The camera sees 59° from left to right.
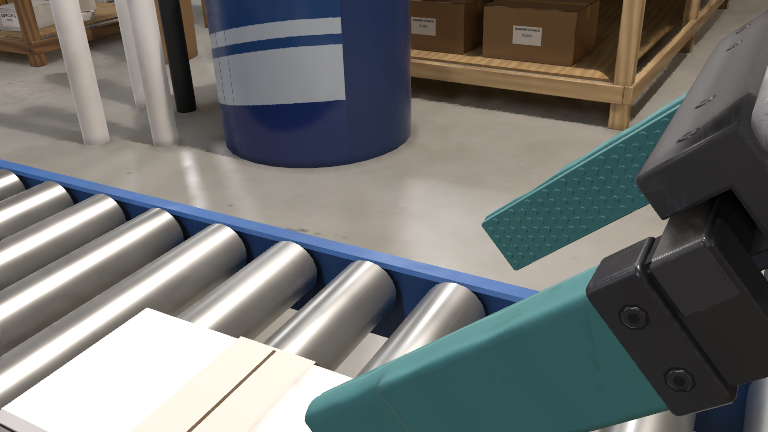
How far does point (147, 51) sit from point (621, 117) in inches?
79.76

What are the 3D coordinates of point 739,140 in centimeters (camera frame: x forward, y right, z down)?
(10.9, 5.7, -1.2)

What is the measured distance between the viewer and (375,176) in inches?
104.07

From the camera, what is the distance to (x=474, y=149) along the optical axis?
9.388 ft

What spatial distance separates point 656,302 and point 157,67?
2.986m

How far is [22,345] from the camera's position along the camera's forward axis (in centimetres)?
46.6

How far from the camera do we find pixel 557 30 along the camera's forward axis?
10.238 ft

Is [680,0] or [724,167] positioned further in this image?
[680,0]

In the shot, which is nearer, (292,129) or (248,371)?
(248,371)

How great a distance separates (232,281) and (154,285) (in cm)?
6.3

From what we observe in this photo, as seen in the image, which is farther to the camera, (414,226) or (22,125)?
(22,125)

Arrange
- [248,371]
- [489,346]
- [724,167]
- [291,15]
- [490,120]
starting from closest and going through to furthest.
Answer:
[724,167] → [489,346] → [248,371] → [291,15] → [490,120]

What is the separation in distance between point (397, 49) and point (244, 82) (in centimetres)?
61.7

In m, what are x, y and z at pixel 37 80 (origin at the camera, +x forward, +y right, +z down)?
(4.065, -2.056, -0.804)

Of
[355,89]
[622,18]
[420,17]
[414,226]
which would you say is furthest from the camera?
[420,17]

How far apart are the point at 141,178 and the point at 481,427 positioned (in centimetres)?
274.1

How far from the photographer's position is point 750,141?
109 mm

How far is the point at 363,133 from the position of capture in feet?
8.971

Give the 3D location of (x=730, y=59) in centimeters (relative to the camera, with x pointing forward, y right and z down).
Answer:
(16.2, 8.2, -3.7)

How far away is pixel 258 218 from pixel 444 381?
2256mm

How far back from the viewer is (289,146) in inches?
106.28

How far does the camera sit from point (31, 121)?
3378mm

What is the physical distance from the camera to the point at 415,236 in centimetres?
220.5
